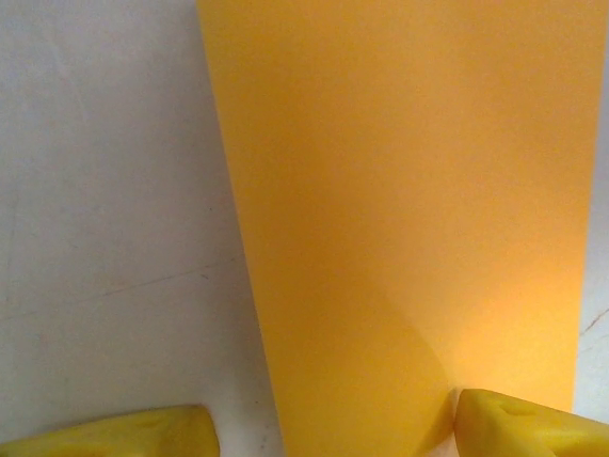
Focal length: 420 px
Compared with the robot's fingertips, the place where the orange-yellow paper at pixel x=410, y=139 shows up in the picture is higher.
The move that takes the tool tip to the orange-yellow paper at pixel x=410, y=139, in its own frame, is 2 cm right, 6 cm up and 2 cm forward.
